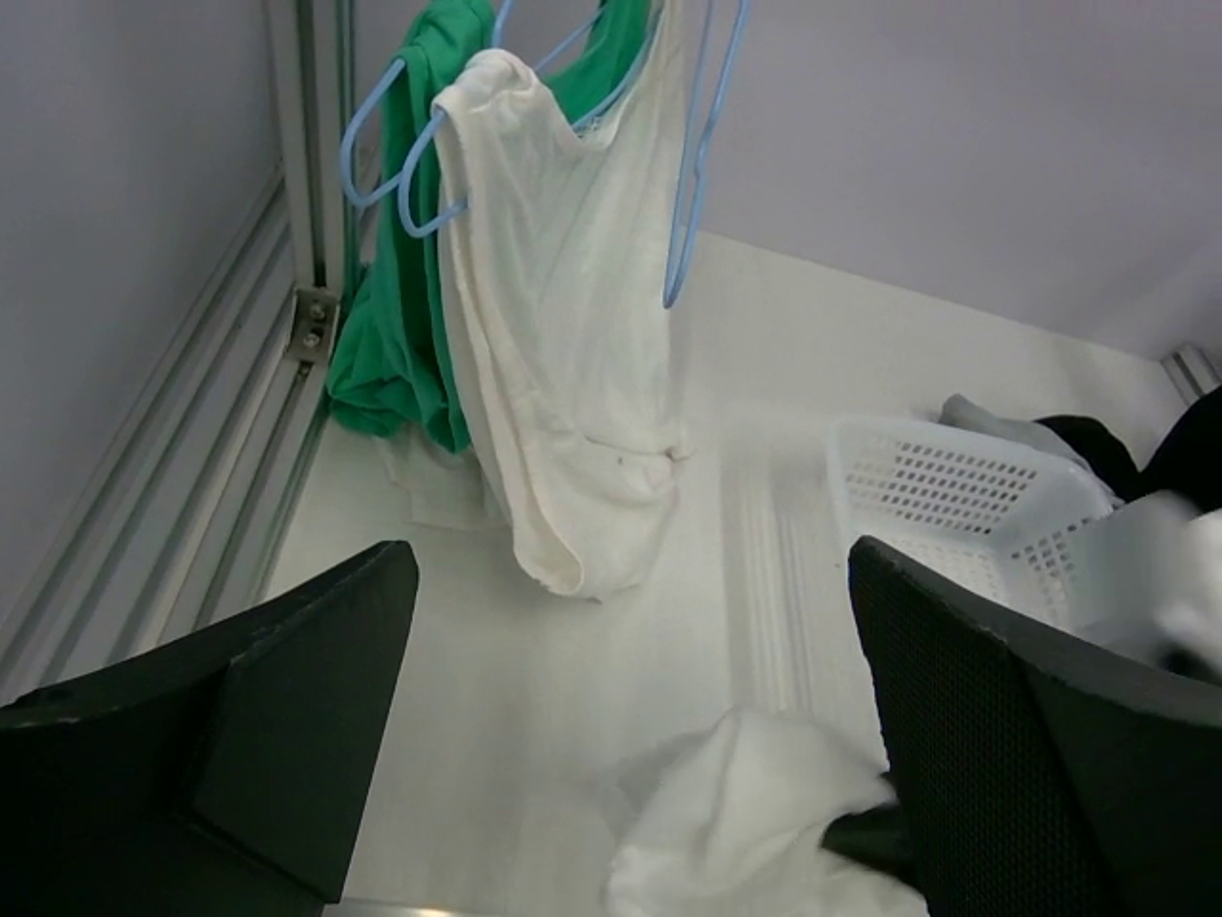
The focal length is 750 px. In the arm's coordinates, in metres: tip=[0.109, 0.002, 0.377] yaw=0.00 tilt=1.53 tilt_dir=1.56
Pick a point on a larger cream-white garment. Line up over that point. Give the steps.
Larger cream-white garment: pixel (583, 228)
Spot straight below the gripper: (454, 867)
Offset right in the picture ≈ 0.016 m
Offset up in the picture ≈ 0.353 m
Picture right, in the arm's axes = (cos(yaw), sin(yaw)) = (cos(0.00), sin(0.00)) = (1.000, 0.000)
Picture up, in the arm's axes = (-sin(yaw), cos(yaw)) = (0.000, 1.000)
Move = offset right * picture right + offset up * picture up = 0.016 * (1.000, 0.000) + 0.353 * (0.000, 1.000) = (0.016, 0.353) m
New position = tip + move = (0.109, 0.002) + (0.016, 0.353) = (0.125, 0.355) m
Length of the move = sqrt(0.016^2 + 0.353^2) = 0.353 m
Lined up already (within 0.02 m)? 0.353 >= 0.02, so no
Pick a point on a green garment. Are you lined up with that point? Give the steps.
Green garment: pixel (409, 344)
Spot straight below the gripper: (454, 867)
Offset right in the picture ≈ -0.075 m
Offset up in the picture ≈ 0.227 m
Picture right, in the arm's axes = (cos(yaw), sin(yaw)) = (cos(0.00), sin(0.00)) = (1.000, 0.000)
Picture up, in the arm's axes = (-sin(yaw), cos(yaw)) = (0.000, 1.000)
Move = offset right * picture right + offset up * picture up = -0.075 * (1.000, 0.000) + 0.227 * (0.000, 1.000) = (-0.075, 0.227) m
New position = tip + move = (0.109, 0.002) + (-0.075, 0.227) = (0.034, 0.229) m
Length of the move = sqrt((-0.075)^2 + 0.227^2) = 0.239 m
Lined up (within 0.02 m)? 0.239 >= 0.02, so no
